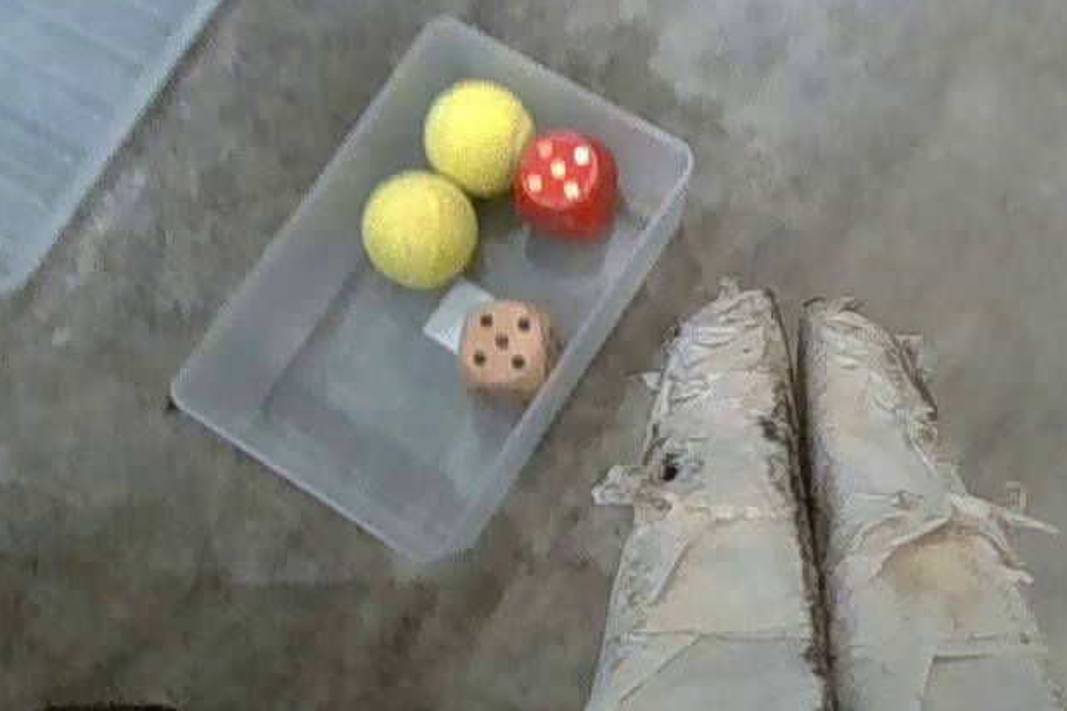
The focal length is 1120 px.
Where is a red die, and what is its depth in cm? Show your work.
Position in the image: (568, 180)
Edges: (518, 172), (620, 198)
Size in pixels = √((620 - 518)² + (198 - 172)²) = 105 px
Physical size ≈ 6.1 cm
Distance = focal length · physical size / size in pixels = 1120 · 6.1 / 105 = 65.1 cm
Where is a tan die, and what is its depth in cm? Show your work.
Position in the image: (507, 346)
Edges: (492, 394), (519, 301)
Size in pixels = √((519 - 492)² + (394 - 301)²) = 97 px
Physical size ≈ 5.4 cm
Distance = focal length · physical size / size in pixels = 1120 · 5.4 / 97 = 62.4 cm
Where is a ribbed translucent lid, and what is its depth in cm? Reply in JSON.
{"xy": [18, 66], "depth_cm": 73.6}
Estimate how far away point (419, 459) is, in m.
0.661
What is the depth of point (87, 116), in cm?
72.5
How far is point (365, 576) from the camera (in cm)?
64.8
